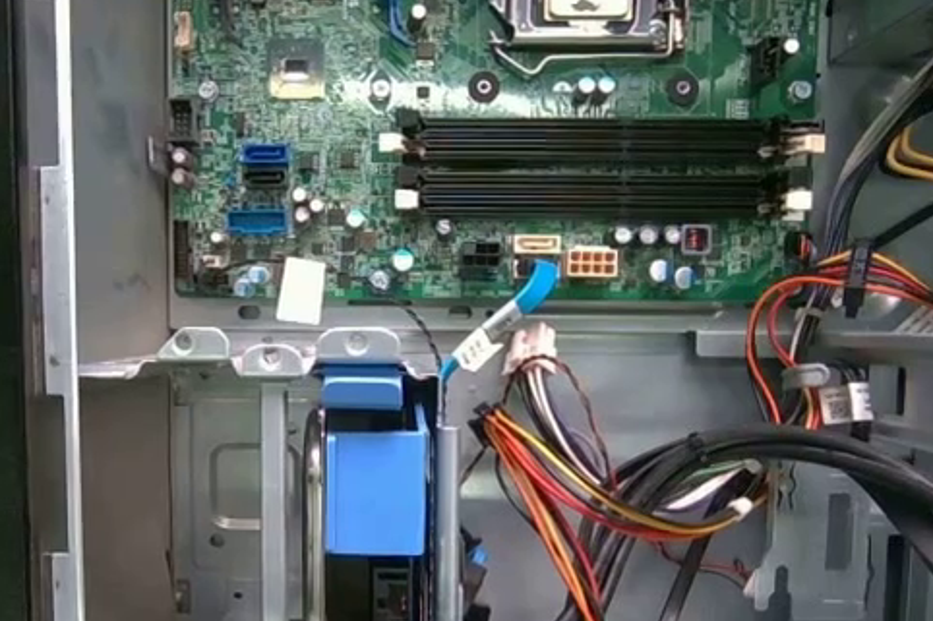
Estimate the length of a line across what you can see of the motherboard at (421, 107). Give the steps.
Real size ≈ 24.6 cm
Endpoints: (171, 107), (815, 107)
Apparent size = 815 - 171 = 644 px
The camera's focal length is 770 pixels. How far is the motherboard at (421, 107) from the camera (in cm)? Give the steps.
Distance from the camera = focal length × real size / apparent size = 770 × 24.6 / 644 = 29.4 cm
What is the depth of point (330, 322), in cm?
30.4
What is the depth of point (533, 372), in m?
0.29
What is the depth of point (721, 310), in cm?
30.4
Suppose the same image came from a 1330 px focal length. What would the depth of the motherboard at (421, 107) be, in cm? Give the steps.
Distance from the camera = focal length × real size / apparent size = 1330 × 24.6 / 644 = 50.8 cm
